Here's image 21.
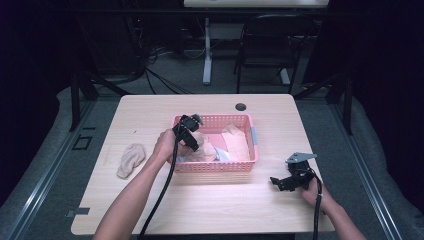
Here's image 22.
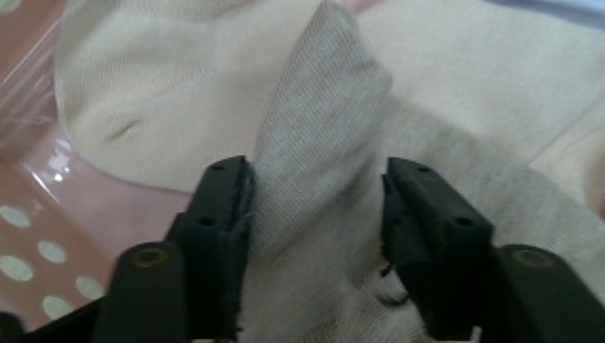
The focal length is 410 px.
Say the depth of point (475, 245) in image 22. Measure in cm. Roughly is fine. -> Its depth is about 7 centimeters.
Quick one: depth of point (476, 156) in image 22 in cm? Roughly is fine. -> Depth: 11 centimeters.
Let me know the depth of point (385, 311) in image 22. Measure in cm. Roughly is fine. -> It's 11 centimeters away.
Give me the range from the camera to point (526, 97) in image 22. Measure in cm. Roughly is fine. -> Approximately 12 centimeters.
